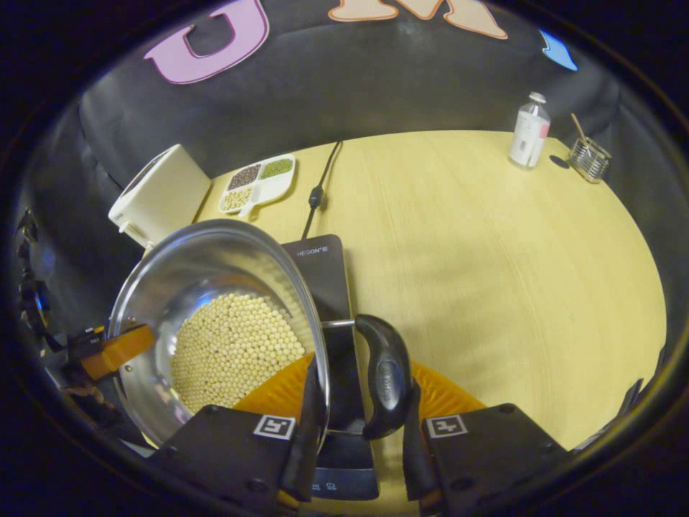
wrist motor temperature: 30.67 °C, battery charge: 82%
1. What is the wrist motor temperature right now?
The wrist motor temperature is 30.67 °C.
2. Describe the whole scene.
A light wooden table stands against dark padded walls with large colourful letters on them. On the left, a shiny metal bowl holding round pale beans sits by a flat black device, with a divided white tray and a white box-like object behind it. A bottle and a small wire basket are at the far right, and the gripper's jaws are at a black handle near the bottom.
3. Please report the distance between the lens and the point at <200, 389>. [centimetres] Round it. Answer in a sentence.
Its depth is about 17 cm.
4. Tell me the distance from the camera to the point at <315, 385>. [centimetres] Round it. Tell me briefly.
Maybe 10 cm.
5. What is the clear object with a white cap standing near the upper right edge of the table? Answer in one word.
Bottle
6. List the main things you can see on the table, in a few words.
Metal bowl of pale beans, black scale, divided white tray, white box-like object, bottle, small wire basket
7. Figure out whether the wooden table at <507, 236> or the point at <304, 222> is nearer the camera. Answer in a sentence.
I'd say the wooden table at <507, 236>.
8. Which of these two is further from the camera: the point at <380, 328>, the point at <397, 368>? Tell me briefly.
Farther: the point at <380, 328>
